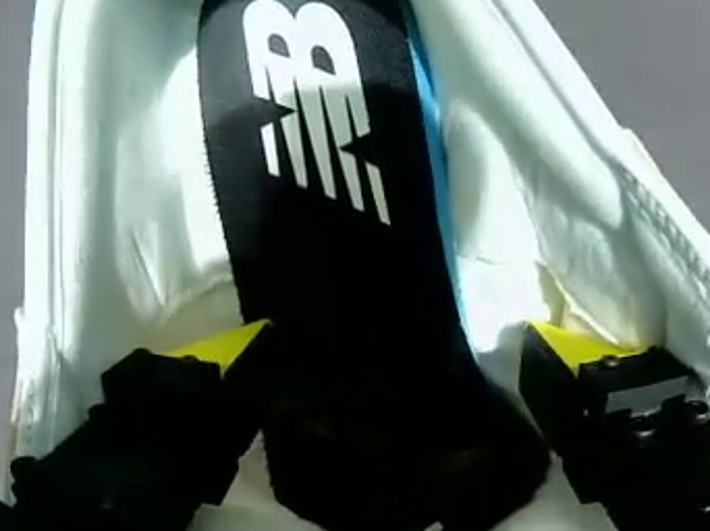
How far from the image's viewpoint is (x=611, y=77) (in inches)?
5.29

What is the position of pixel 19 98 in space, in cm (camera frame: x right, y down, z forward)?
(-14.6, -6.0, 13.8)

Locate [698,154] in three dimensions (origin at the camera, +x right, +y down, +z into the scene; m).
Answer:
(0.143, -0.039, 0.138)

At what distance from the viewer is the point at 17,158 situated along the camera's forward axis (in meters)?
0.142

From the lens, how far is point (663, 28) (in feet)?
0.427

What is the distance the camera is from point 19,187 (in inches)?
5.69

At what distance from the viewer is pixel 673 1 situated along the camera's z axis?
5.02 inches

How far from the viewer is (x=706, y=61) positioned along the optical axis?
13.1cm

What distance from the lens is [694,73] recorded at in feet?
0.436

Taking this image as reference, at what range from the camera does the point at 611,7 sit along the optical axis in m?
0.130

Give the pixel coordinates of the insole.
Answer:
(318, 166)
